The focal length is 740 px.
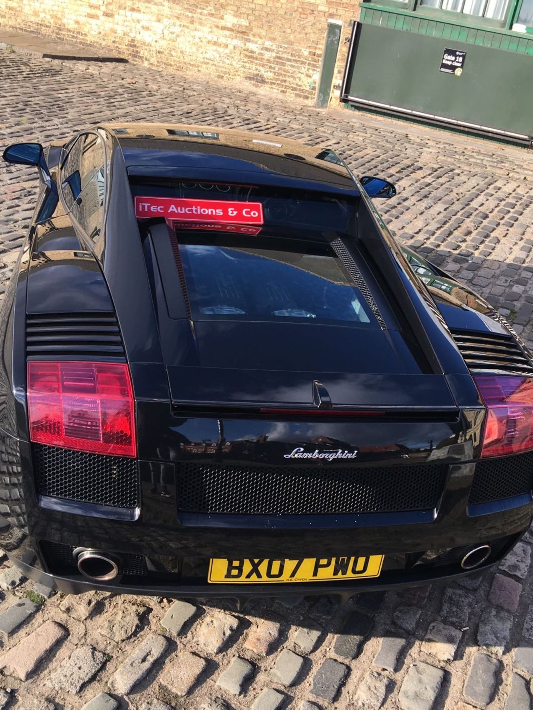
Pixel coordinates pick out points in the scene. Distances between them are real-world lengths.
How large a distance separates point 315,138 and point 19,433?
1019 cm

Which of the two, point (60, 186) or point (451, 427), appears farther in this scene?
point (60, 186)

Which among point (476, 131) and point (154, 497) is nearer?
point (154, 497)

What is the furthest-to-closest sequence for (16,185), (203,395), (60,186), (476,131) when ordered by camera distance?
(476,131) → (16,185) → (60,186) → (203,395)

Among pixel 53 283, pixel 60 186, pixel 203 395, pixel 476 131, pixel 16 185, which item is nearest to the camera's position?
pixel 203 395

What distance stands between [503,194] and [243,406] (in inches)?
352

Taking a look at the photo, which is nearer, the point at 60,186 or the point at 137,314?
the point at 137,314

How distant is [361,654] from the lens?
2.92 meters

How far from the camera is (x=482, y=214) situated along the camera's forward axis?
9.00 meters

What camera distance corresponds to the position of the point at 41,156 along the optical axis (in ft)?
15.8

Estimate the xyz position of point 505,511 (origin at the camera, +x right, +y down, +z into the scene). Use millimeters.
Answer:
(875, 574, 2697)

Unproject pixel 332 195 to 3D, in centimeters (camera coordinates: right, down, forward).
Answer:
(31, -74, 345)

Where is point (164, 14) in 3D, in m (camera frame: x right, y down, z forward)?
(-2.15, -7.14, 15.81)

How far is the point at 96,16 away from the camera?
16.5 meters

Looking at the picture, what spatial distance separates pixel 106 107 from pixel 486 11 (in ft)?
23.1

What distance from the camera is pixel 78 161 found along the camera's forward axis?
423 cm

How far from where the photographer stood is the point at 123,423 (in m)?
2.27

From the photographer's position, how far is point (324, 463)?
2.34m

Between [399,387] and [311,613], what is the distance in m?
1.18

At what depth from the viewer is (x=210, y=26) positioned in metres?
15.5

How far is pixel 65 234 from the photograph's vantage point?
3.37 metres

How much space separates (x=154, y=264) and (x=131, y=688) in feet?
5.12

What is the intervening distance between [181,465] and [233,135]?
2339mm
